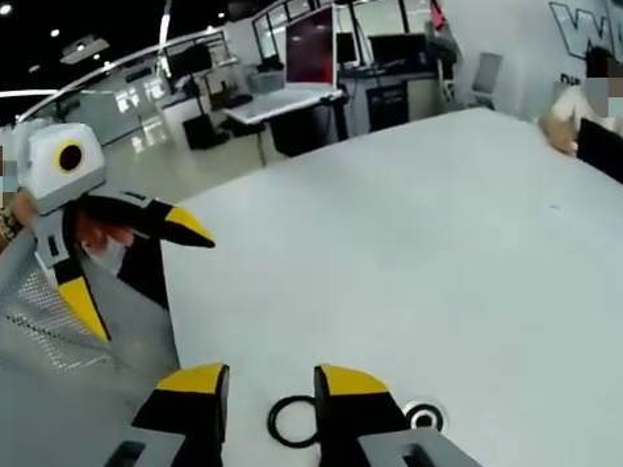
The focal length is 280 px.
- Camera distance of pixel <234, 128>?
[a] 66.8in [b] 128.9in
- [b]
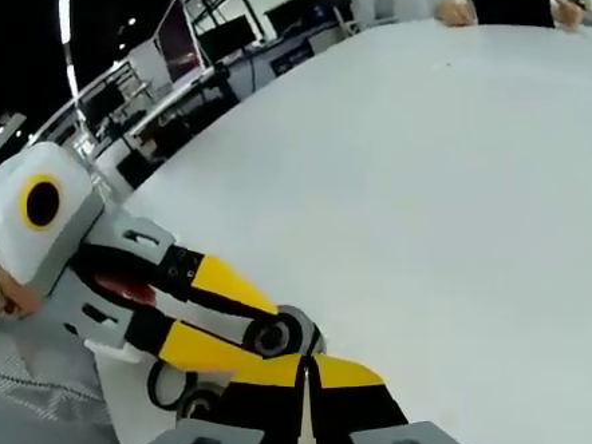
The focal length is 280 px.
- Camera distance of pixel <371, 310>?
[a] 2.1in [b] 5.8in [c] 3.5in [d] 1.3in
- [b]
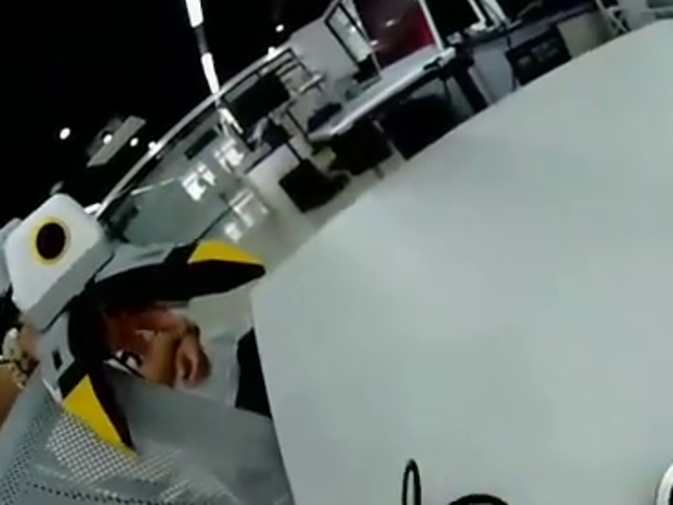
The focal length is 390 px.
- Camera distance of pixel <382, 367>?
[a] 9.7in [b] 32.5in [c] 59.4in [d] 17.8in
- [a]
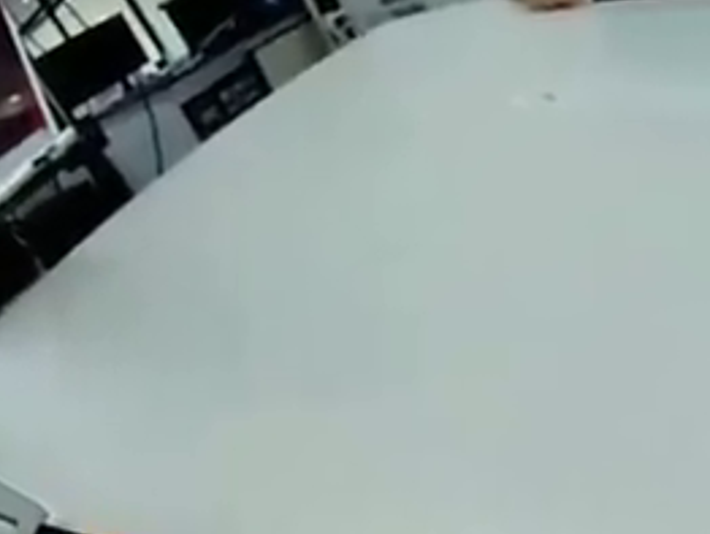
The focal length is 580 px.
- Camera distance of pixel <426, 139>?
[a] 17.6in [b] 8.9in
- [a]
